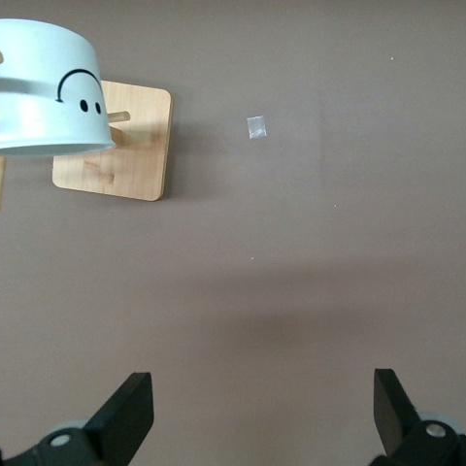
### What left/right and up/down correction puts the small pale scrap at pixel (256, 128) dead ahead of the jaws in centimetres?
Left: 3.8 cm, then up: 18.6 cm

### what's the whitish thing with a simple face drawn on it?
a cup

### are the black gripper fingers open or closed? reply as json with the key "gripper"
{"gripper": "open"}

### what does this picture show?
a pale cup with a smiley face by a square wooden base on a plain brownish surface, with a small pale scrap nearby and two black gripper fingers at the bottom.

### how far forward must the claw go to be level with the small pale scrap at pixel (256, 128)
Use centimetres.
39.9 cm

